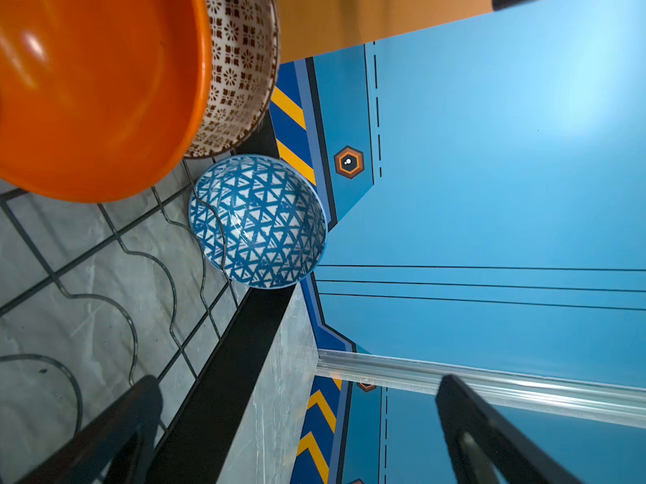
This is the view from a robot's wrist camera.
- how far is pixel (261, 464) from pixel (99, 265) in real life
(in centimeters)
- around 33.7 centimetres
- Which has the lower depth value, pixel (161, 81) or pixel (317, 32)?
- pixel (161, 81)
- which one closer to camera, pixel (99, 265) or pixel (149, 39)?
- pixel (149, 39)
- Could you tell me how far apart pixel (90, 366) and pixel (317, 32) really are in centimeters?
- around 37.2 centimetres
